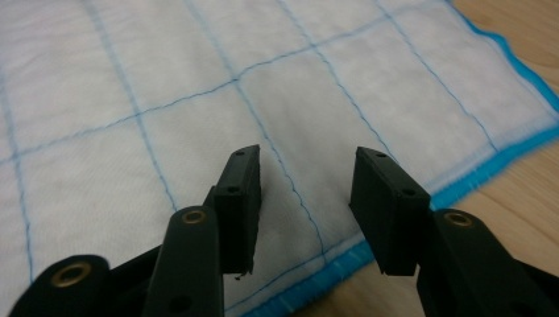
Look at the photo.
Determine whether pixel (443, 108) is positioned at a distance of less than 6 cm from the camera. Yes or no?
No
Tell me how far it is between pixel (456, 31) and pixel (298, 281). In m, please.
Approximately 0.157 m.
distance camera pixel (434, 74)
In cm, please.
Looks like 14.3 cm.
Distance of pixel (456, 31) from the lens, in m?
Depth: 0.158 m.
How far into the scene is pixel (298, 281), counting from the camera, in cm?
Estimated at 10.0 cm.
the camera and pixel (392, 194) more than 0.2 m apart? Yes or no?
No
